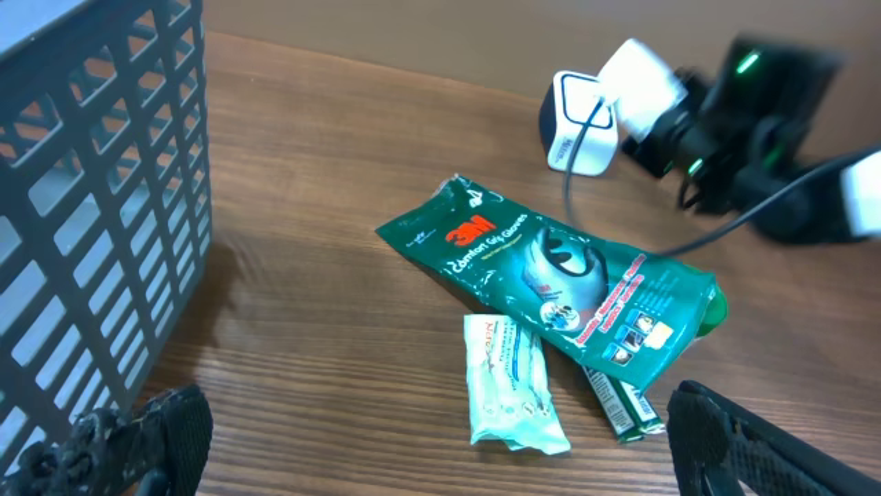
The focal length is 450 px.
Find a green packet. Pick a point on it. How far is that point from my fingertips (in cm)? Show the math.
Where the fingertips would meet: pixel (438, 407), depth ~ 9.5 cm
Green packet: pixel (607, 298), depth ~ 37.4 cm
Forward = object depth - fingertip depth = 37.4 - 9.5 = 27.9 cm
Right of the fingertips ~ 13.9 cm
Down from the fingertips ~ 0.7 cm
Straight-line distance = sqrt(forward**2 + right**2 + down**2) = sqrt(27.9**2 + 13.9**2 + 0.7**2) = 31.2 cm
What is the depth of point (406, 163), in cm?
55.1
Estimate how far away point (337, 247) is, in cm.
44.2
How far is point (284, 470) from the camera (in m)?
0.305
